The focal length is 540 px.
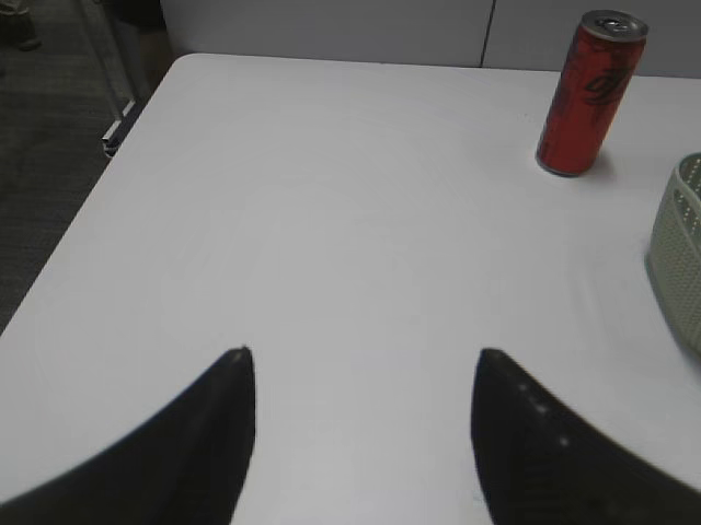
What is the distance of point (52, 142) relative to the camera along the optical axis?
172.3 cm

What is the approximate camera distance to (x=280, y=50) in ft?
2.295

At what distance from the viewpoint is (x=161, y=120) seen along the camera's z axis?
0.606 meters

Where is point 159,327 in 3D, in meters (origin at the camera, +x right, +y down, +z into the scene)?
(-0.150, 0.062, 0.417)

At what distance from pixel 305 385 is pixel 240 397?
0.288 meters

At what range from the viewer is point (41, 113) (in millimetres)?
1833

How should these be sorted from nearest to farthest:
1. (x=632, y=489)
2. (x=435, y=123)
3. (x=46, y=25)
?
(x=632, y=489), (x=435, y=123), (x=46, y=25)

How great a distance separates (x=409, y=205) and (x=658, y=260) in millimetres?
212

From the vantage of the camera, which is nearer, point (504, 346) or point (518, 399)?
point (518, 399)

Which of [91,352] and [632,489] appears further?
[91,352]

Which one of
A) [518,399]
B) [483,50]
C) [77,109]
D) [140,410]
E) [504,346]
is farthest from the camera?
[77,109]

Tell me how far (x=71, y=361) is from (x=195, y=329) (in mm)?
88

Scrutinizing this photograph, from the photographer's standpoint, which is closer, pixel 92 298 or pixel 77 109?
pixel 92 298

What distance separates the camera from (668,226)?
1.295 ft

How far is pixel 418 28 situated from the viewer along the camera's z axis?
66.2 cm

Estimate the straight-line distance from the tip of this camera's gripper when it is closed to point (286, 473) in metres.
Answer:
0.254

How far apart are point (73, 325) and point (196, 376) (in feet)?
0.368

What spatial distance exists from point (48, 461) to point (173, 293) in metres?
0.144

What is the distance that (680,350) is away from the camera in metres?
0.407

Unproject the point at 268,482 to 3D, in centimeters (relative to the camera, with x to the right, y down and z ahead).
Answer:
(-5.3, 14.8, 33.9)

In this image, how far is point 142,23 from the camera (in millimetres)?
695

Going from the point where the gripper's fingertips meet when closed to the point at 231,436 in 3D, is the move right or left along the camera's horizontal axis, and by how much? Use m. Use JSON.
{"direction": "left", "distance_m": 0.025}

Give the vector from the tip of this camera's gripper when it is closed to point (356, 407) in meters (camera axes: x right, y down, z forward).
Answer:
(0.000, 0.079, 0.254)

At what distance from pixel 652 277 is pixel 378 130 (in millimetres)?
306

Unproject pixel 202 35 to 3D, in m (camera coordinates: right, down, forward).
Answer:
(-0.194, -0.272, 0.693)

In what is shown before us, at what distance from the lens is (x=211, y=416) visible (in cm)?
9.0

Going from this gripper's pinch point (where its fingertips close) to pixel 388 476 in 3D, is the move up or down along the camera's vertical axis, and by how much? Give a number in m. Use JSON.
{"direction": "down", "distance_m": 0.113}
